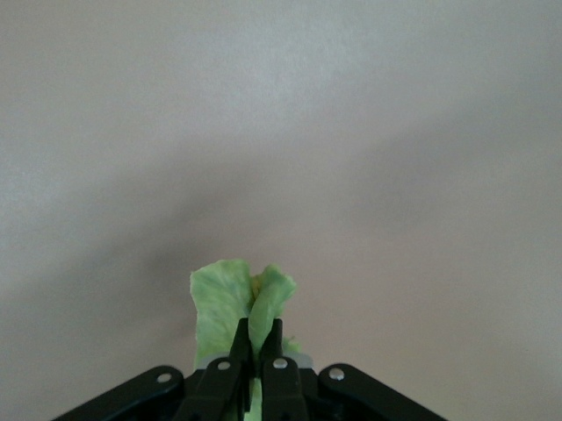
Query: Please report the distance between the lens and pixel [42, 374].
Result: 37.1 centimeters.
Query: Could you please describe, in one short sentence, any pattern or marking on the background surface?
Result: The plain, pale surface has soft, blurry shadows across it.
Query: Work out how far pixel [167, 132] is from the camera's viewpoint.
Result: 32.5 centimeters.
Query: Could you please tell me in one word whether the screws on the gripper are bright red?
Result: Silver
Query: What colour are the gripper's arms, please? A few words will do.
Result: They are black.
